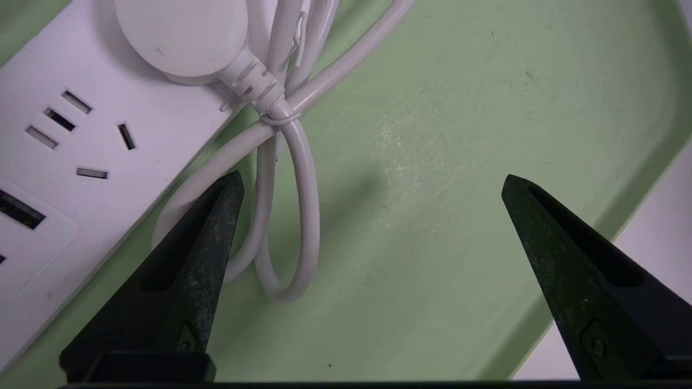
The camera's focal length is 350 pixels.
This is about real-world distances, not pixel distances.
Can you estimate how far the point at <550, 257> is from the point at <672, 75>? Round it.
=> Looks like 23 centimetres.
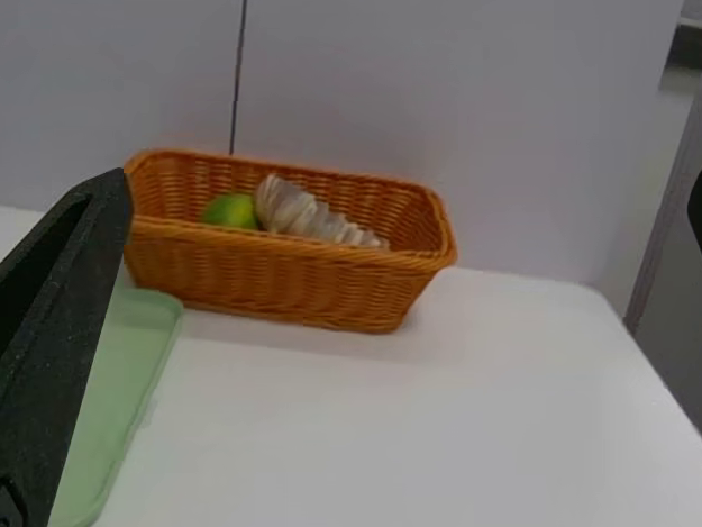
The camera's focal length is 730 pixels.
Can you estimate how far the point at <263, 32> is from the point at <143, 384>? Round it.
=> Looks like 35 centimetres.
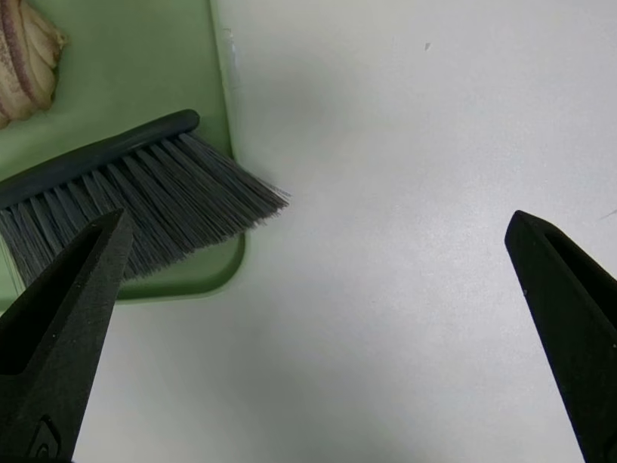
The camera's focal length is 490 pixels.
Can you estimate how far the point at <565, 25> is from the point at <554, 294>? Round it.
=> Looks like 21 centimetres.
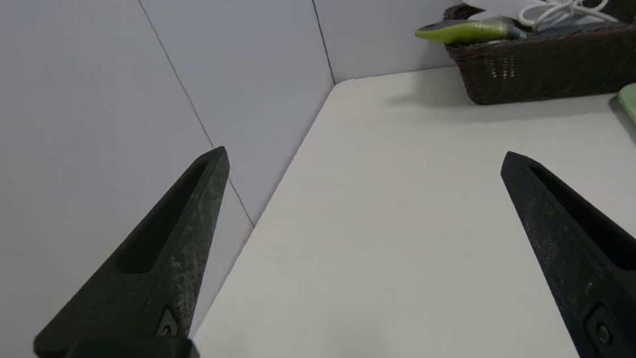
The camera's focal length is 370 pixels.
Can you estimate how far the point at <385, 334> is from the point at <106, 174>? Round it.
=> Looks like 24 centimetres.
